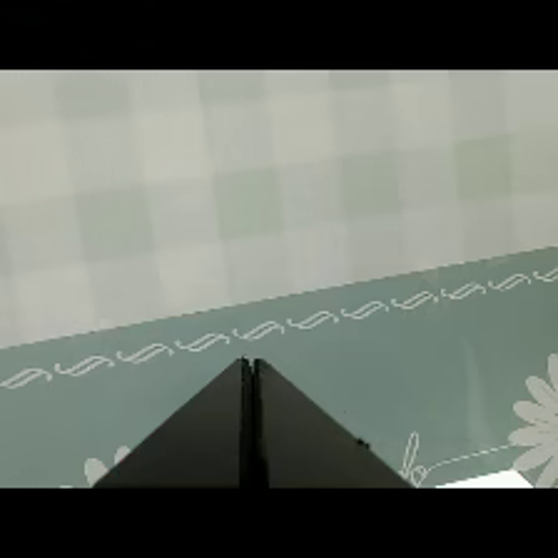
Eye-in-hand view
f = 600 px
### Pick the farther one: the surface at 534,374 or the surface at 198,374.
the surface at 534,374

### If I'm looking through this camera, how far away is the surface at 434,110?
375 millimetres

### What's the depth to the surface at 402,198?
378 millimetres

